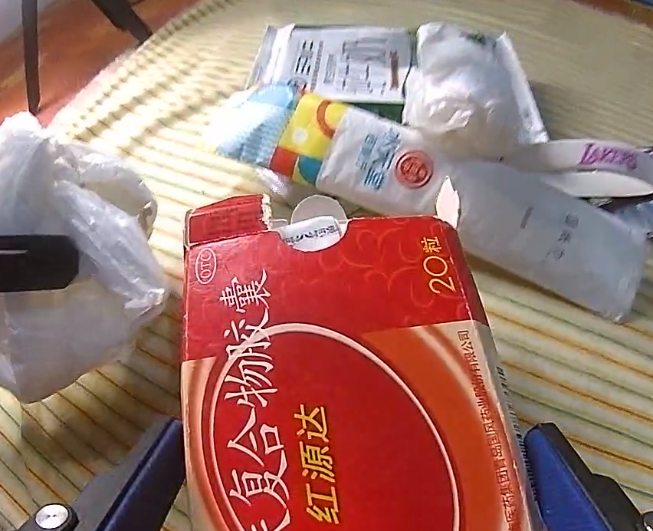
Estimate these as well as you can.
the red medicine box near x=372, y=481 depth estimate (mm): 93
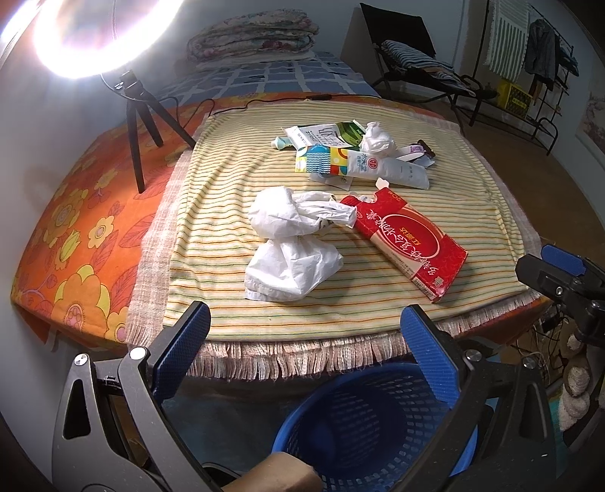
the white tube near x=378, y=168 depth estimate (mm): 295
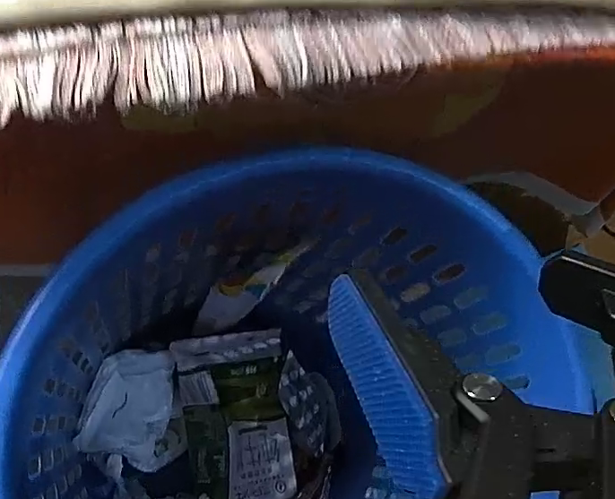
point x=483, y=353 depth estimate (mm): 286
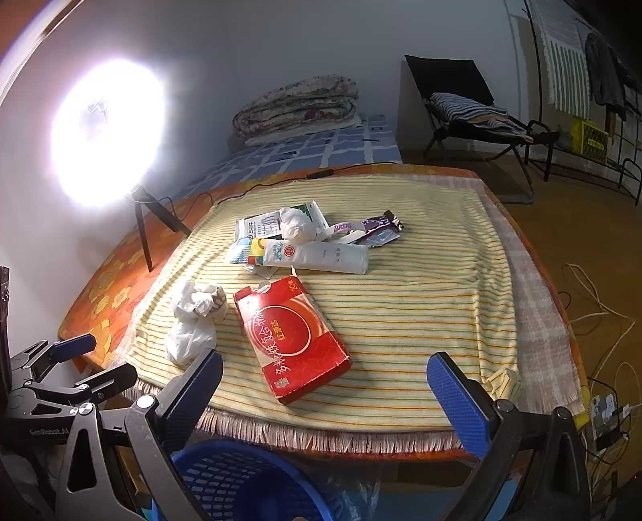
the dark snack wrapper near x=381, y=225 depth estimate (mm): 351
